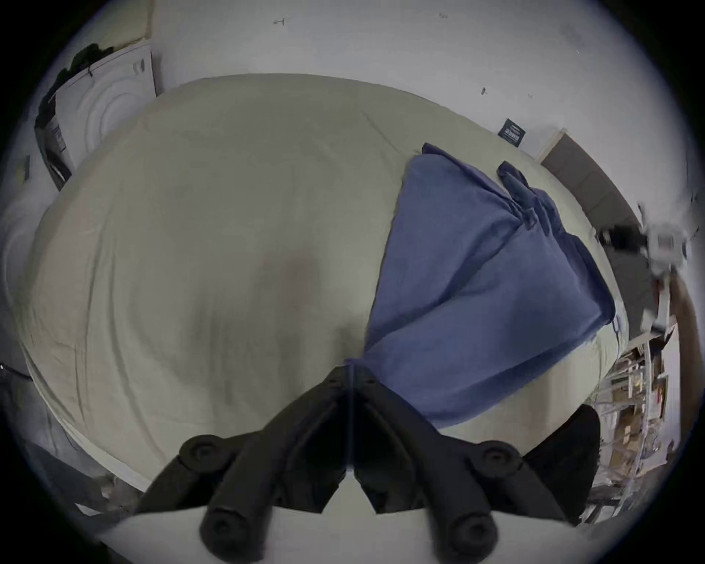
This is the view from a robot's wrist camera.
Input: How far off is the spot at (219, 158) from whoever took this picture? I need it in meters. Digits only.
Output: 0.200
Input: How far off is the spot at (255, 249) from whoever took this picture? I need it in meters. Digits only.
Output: 0.162
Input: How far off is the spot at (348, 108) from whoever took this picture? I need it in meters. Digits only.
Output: 0.337
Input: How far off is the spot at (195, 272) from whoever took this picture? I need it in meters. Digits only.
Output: 0.144
